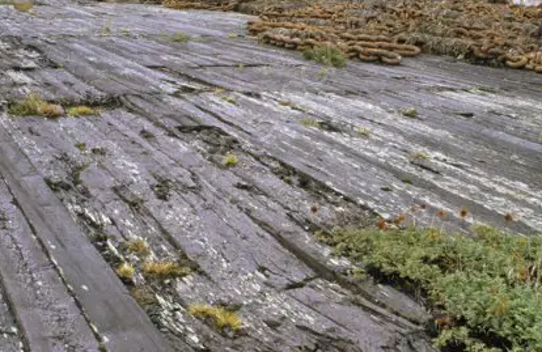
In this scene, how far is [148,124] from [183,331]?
132 inches

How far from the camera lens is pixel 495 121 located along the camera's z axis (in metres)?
6.44

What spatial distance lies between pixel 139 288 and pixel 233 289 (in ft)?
1.30

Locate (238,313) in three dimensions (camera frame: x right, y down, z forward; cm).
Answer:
(-12, 56, 311)

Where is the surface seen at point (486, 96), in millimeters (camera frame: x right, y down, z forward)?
(2194, -812, 7540)

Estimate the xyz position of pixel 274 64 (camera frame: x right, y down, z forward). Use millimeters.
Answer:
(58, -1356, 9308)

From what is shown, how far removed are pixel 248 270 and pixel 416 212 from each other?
1.18 metres

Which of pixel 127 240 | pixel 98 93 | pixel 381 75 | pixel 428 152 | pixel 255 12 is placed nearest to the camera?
pixel 127 240

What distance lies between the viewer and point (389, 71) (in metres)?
9.11

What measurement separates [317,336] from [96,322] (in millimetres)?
848

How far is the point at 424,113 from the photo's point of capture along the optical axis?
266 inches

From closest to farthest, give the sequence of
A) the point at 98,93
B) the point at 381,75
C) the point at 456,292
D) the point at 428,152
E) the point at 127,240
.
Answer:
the point at 456,292 → the point at 127,240 → the point at 428,152 → the point at 98,93 → the point at 381,75

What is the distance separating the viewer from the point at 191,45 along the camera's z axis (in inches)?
432

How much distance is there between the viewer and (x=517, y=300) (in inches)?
119

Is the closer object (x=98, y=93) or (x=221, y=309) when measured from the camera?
(x=221, y=309)

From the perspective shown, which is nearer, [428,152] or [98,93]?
[428,152]

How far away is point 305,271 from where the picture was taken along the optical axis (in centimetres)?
350

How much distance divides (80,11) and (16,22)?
3.05m

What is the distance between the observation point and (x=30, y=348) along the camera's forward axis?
2763 millimetres

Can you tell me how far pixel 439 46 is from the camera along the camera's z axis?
1050cm

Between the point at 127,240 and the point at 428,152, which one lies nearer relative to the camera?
the point at 127,240

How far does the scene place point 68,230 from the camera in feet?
12.7

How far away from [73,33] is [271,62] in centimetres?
415
